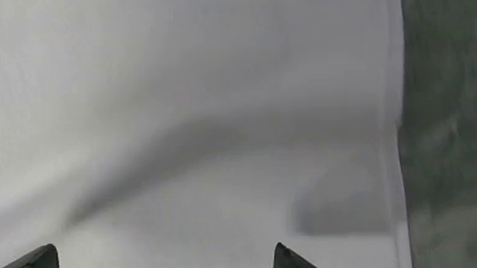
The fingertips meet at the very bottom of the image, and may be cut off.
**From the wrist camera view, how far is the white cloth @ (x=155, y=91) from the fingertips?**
That's about 5.1 cm.

